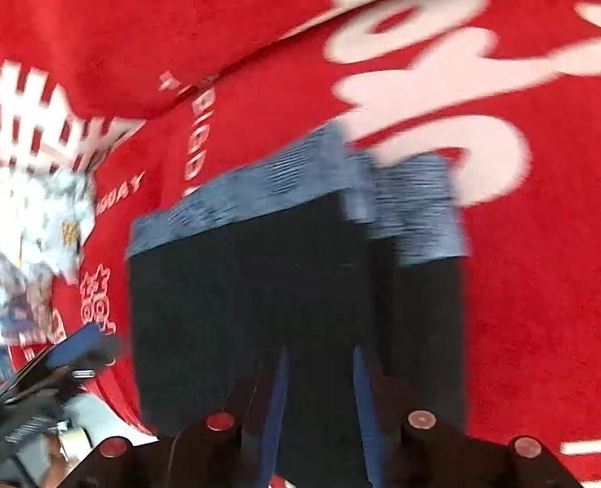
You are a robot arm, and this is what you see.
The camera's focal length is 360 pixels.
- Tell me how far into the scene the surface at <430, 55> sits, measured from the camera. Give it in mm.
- about 221 millimeters
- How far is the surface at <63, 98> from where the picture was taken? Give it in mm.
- about 424 millimeters
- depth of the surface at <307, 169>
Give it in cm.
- about 18.0 centimeters
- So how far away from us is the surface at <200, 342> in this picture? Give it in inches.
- about 9.4 inches
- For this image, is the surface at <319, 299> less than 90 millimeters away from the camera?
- no
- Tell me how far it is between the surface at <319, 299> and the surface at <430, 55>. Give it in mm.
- about 190 millimeters
